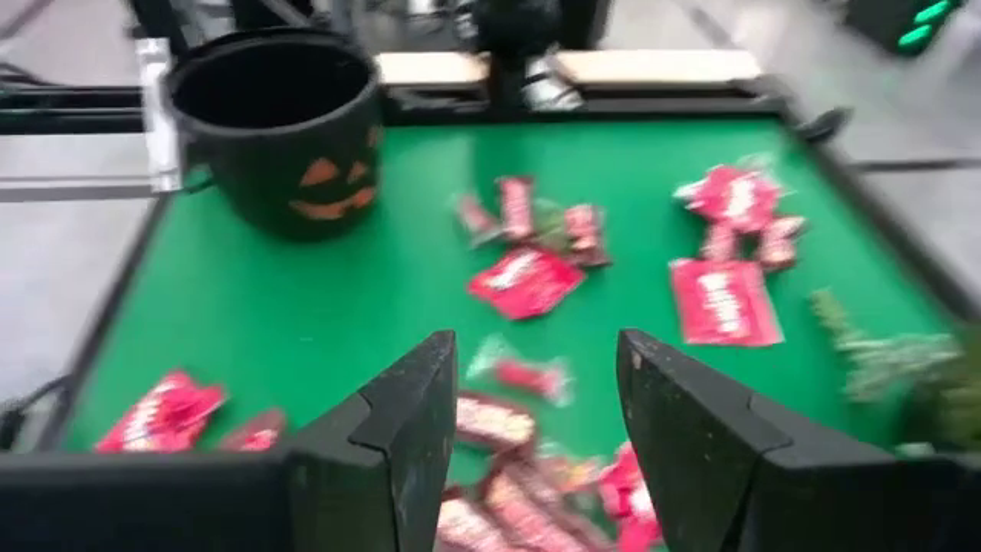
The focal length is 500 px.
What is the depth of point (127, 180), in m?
1.762
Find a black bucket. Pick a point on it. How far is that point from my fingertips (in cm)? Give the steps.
Where the fingertips would meet: pixel (537, 358), depth ~ 10.9 cm
Black bucket: pixel (273, 100), depth ~ 49.0 cm
Forward = object depth - fingertip depth = 49.0 - 10.9 = 38.1 cm
Right of the fingertips ~ -22.3 cm
Down from the fingertips ~ -18.9 cm
Straight-line distance = sqrt(forward**2 + right**2 + down**2) = sqrt(38.1**2 + (-22.3)**2 + (-18.9)**2) = 48.0 cm
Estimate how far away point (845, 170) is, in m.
0.560
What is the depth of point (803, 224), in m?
0.482
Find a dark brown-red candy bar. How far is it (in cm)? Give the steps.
Location: (495, 422)
Edges: (489, 447), (501, 400)
Size in pixels = sqrt((501 - 489)**2 + (447 - 400)**2) = 49 px
Actual size ~ 3.2 cm
Distance from the camera = focal length * actual size / size in pixels = 500 * 3.2 / 49 = 32.7 cm
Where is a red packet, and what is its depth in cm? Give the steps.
Location: (721, 290)
Edges: (678, 302), (770, 302)
Size in pixels = 770 - 678 = 92 px
Actual size ~ 8.2 cm
Distance from the camera = focal length * actual size / size in pixels = 500 * 8.2 / 92 = 44.6 cm
